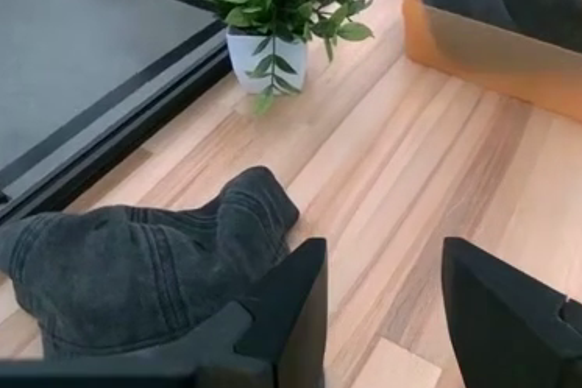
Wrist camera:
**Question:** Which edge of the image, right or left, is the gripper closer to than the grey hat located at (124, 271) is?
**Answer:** Right

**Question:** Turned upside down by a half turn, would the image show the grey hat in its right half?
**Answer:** Yes

